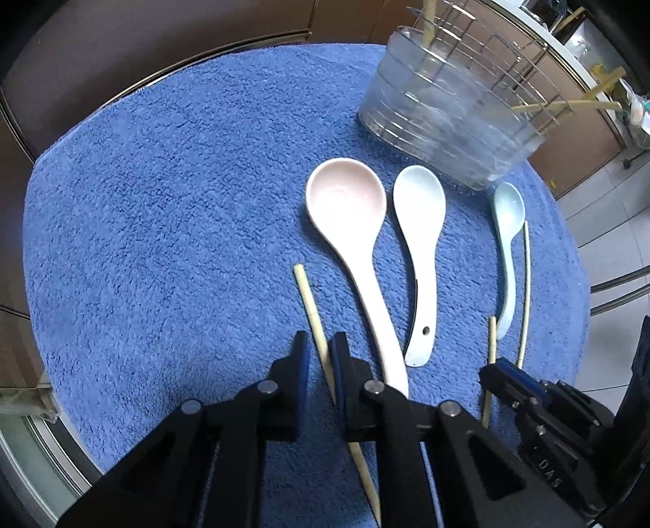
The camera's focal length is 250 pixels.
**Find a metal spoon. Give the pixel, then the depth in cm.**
metal spoon not found

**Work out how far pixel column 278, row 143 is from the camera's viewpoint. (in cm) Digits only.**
15.8

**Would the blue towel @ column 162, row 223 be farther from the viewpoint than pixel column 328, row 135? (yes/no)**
no

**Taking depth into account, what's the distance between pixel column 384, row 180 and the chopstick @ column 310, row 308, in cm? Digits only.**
10.7

